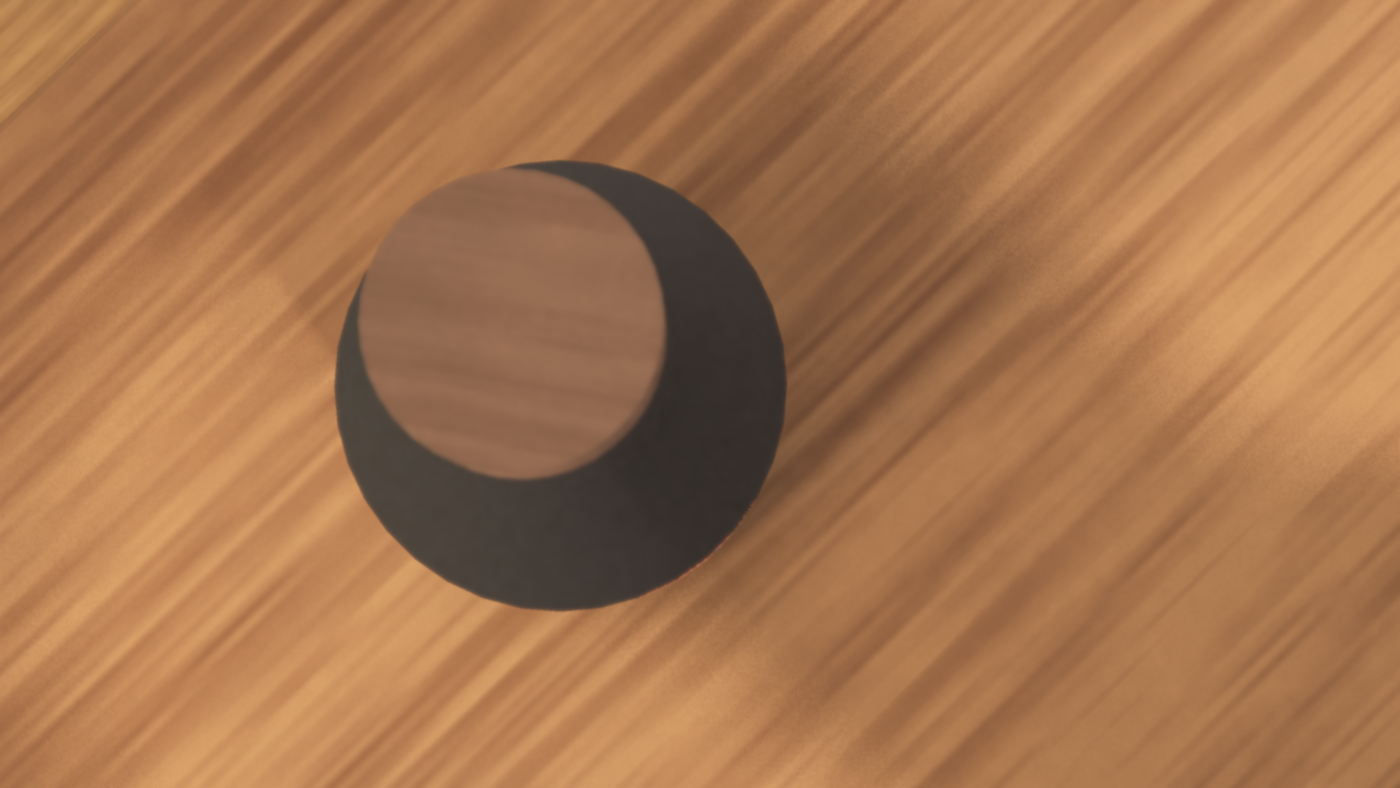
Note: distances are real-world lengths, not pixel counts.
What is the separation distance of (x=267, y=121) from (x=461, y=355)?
0.25 metres

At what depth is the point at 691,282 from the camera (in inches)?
13.13

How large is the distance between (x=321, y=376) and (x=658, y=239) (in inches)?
6.90

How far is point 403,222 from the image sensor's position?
0.876 ft

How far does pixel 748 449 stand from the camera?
0.35m

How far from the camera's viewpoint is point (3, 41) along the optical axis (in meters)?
1.29

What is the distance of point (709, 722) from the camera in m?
0.49

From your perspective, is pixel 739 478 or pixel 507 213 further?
pixel 739 478

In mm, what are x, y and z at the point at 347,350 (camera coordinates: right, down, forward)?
(-46, -6, 353)

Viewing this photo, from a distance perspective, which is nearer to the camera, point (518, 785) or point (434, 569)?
point (434, 569)

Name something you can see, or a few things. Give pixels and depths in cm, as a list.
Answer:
- bottle [559,385]: 26.6 cm

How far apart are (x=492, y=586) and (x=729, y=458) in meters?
0.04

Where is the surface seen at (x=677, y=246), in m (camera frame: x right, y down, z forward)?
(-0.003, -0.018, 0.339)

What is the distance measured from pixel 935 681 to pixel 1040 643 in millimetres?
20

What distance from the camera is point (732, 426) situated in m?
0.34

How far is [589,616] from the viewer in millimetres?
495

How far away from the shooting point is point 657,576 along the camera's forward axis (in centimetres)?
35.3
